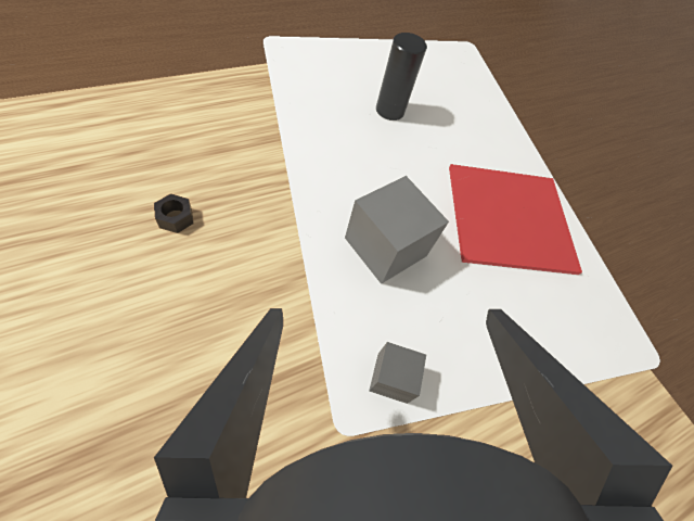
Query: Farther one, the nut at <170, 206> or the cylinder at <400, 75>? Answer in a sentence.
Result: The cylinder is further.
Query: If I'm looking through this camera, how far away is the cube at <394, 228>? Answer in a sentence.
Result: It's roughly 10.9 in from the lens.
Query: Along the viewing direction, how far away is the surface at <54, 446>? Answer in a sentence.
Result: Its depth is about 8.9 in.
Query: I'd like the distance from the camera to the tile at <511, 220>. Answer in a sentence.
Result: The depth is 14.2 in.
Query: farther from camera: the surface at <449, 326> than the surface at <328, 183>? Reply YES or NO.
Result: NO
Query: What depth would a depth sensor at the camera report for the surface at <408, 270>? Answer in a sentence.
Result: The surface at <408, 270> sits about 12.7 in away.
